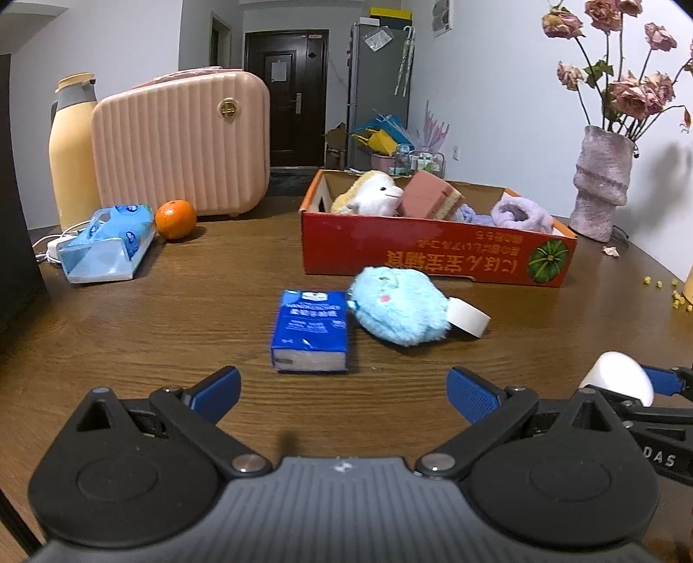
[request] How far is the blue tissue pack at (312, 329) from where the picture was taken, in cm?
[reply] 23.0 cm
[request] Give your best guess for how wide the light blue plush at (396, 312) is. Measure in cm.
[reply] 8.4 cm
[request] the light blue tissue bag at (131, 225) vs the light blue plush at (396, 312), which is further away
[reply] the light blue tissue bag
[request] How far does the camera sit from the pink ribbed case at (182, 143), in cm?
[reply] 40.9 cm
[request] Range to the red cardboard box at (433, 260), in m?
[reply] 0.334 m
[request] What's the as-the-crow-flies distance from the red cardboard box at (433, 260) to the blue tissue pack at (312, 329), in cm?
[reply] 16.8 cm
